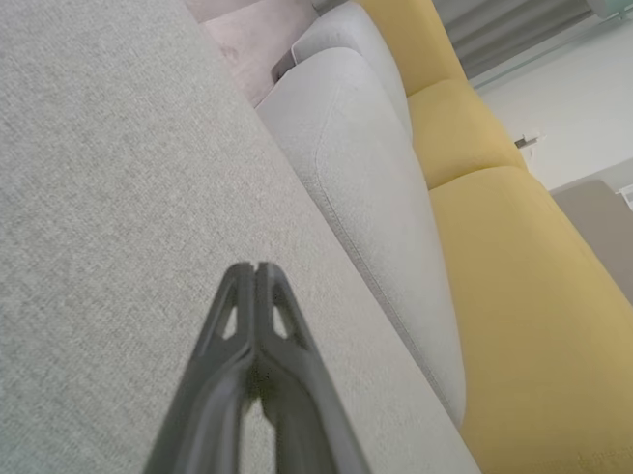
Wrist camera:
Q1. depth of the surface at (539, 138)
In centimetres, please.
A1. 234.3 centimetres.

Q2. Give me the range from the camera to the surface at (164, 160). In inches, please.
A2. 8.7 inches.

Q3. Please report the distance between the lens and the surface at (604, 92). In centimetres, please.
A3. 239.8 centimetres.

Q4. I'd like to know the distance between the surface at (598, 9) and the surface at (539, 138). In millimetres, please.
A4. 1221 millimetres.

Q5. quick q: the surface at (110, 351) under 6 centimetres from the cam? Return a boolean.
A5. False

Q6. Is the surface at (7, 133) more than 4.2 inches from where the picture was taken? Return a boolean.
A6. True

